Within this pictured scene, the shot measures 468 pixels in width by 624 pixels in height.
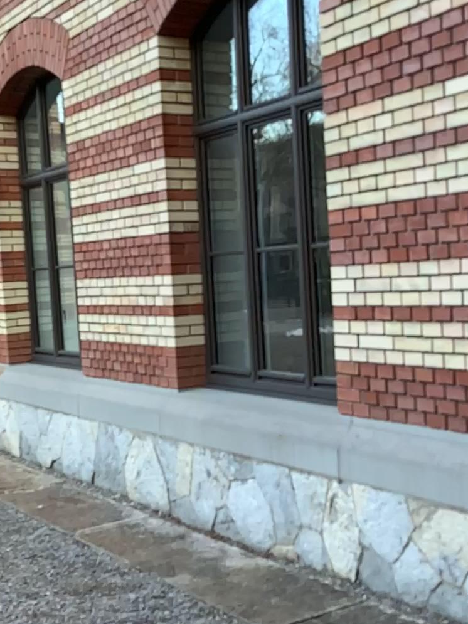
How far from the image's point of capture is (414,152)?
14.7 ft

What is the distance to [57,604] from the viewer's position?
4874mm

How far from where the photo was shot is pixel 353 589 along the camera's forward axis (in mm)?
4790

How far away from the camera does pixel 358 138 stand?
482 centimetres

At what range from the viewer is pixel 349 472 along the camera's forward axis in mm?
4903

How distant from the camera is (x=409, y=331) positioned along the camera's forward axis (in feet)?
15.1

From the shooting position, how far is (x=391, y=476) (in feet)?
15.3

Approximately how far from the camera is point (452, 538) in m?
4.35

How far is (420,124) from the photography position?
4.45m
